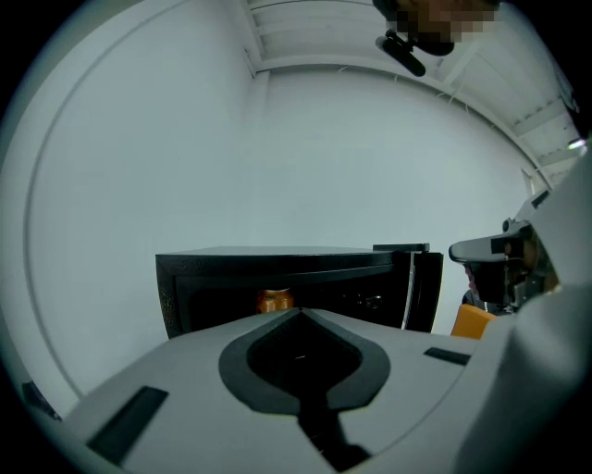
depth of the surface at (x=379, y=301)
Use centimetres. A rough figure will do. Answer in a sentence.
The surface at (x=379, y=301) lies at roughly 24 cm from the camera.
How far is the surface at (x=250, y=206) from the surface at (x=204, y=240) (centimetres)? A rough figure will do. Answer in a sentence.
Measured in 3D, the distance from the surface at (x=250, y=206) to the surface at (x=204, y=240) is 38 cm.
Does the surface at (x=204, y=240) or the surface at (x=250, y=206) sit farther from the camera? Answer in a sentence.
Looking at the surface at (x=204, y=240) and the surface at (x=250, y=206), the one further back is the surface at (x=250, y=206).
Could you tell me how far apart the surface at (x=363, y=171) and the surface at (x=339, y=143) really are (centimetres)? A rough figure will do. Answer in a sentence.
Measured in 3D, the distance from the surface at (x=363, y=171) to the surface at (x=339, y=143) is 28 cm.
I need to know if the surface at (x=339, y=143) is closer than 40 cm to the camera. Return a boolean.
false
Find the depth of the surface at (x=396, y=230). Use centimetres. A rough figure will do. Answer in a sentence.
Along the camera's viewing axis, the surface at (x=396, y=230) is 83 cm out.
